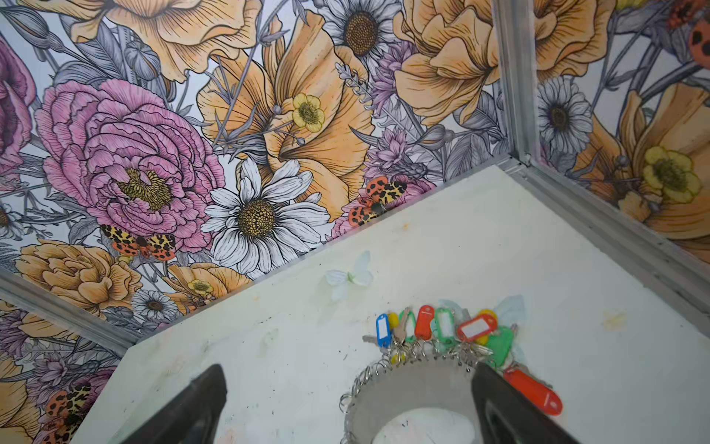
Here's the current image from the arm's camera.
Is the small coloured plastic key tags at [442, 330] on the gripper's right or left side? Right.
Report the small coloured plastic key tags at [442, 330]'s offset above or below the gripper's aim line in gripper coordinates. 16.0 cm down.
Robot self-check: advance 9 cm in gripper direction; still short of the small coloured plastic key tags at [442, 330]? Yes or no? Yes.
